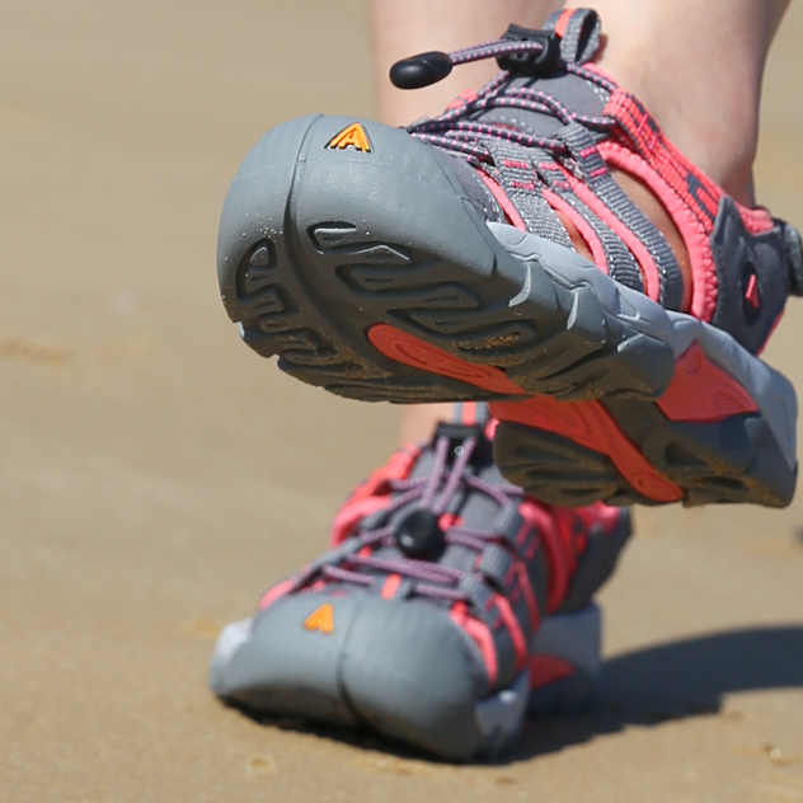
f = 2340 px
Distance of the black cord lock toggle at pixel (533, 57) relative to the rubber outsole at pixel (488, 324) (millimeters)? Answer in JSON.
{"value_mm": 169}

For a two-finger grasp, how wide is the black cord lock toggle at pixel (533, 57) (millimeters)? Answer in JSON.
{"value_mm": 17}

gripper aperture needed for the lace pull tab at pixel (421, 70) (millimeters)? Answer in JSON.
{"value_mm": 11}

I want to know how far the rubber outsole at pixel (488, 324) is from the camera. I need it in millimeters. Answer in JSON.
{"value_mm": 737}

